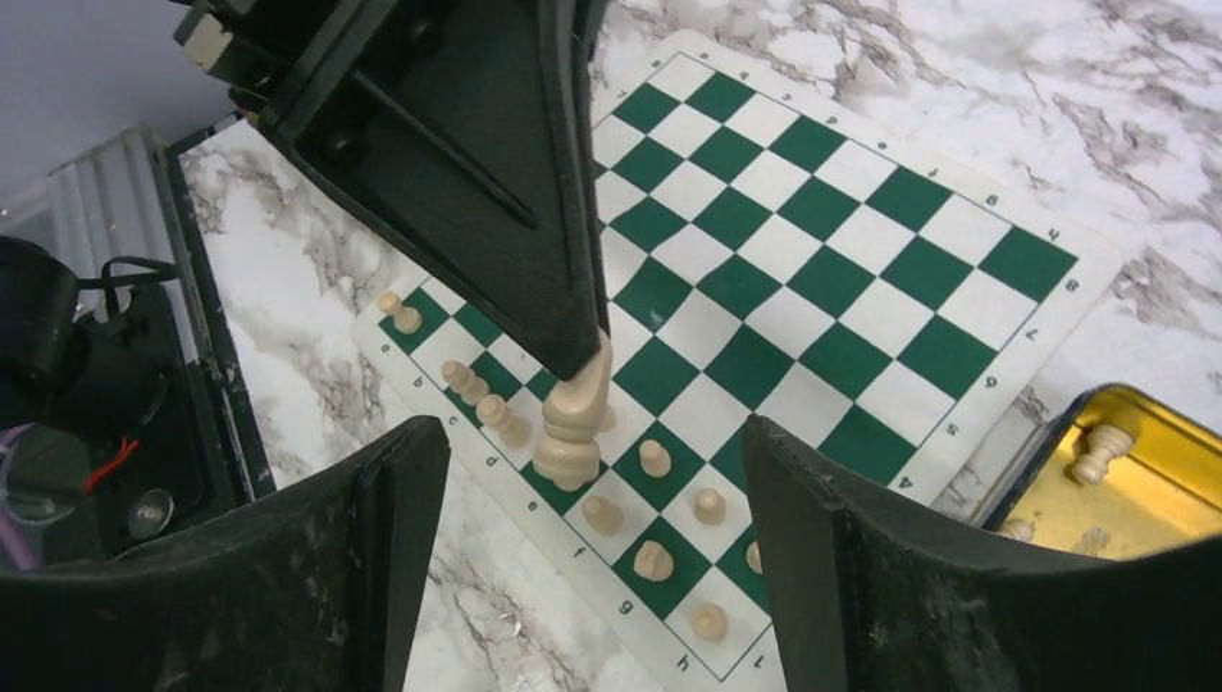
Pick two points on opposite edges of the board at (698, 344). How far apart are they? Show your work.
Physical size ≈ 33.1 cm
Edges: (538, 544), (875, 125)
Size in pixels = √((875 − 538)² + (544 − 125)²) = 538 px
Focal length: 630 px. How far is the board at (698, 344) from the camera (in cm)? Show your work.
Depth = focal length × physical size ÷ size in pixels = 630 × 33.1 ÷ 538 = 38.8 cm
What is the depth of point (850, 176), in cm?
39.0
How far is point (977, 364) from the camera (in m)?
0.33
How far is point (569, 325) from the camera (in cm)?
14.6
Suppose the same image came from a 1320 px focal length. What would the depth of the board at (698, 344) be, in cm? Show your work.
Depth = focal length × physical size ÷ size in pixels = 1320 × 33.1 ÷ 538 = 81.2 cm
